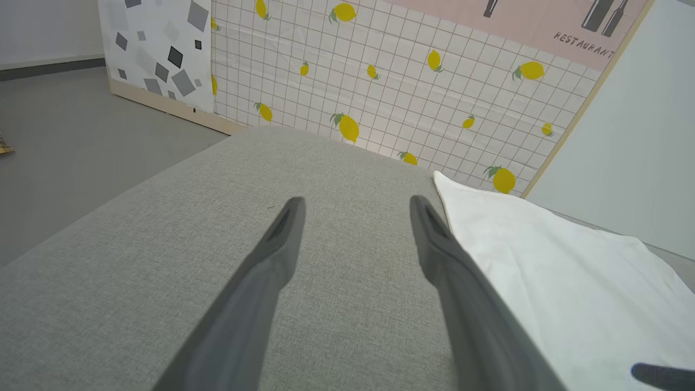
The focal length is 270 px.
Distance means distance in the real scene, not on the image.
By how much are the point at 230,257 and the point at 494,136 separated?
0.91 metres

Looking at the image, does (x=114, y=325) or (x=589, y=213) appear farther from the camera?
(x=589, y=213)

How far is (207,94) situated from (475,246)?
1.14 metres

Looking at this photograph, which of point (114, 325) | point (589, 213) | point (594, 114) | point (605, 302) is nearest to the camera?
point (114, 325)

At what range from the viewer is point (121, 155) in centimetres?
90.6

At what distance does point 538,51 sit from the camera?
75.1 centimetres

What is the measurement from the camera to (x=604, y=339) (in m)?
0.24

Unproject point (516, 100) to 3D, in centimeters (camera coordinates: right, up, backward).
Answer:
(52.9, 27.0, -82.4)

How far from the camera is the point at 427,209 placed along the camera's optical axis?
0.10 metres

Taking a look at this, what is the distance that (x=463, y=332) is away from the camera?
0.06m

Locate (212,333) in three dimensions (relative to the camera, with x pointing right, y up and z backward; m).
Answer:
(-0.032, -0.035, -0.062)

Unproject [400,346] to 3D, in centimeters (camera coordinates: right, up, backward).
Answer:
(4.2, -12.6, -20.6)

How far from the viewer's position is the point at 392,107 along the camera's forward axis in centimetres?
92.6

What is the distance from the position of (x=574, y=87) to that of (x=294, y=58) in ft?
2.91

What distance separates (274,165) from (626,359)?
1.454 feet

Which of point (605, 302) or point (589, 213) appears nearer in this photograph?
point (605, 302)

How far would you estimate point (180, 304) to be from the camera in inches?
7.92

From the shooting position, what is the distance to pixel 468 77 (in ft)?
2.71

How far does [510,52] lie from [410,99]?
12.30 inches

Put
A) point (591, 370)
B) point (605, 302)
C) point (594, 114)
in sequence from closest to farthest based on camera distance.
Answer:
point (591, 370)
point (605, 302)
point (594, 114)

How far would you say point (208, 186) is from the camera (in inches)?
12.66

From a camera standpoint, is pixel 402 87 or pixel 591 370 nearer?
pixel 591 370

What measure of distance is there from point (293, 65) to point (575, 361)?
3.275ft
